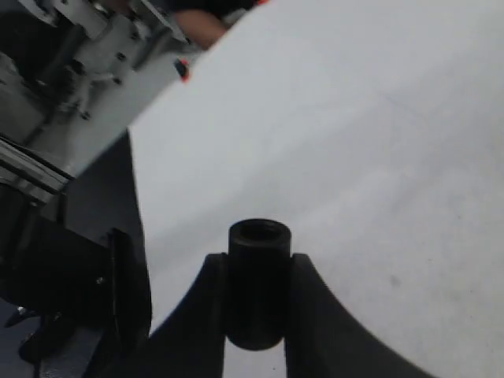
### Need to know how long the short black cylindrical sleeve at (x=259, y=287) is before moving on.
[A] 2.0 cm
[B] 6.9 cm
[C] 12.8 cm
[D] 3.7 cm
[D]

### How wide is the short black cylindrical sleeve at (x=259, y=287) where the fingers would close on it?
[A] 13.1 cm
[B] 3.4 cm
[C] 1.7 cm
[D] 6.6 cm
[C]

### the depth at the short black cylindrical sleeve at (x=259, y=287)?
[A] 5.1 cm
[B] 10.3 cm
[B]

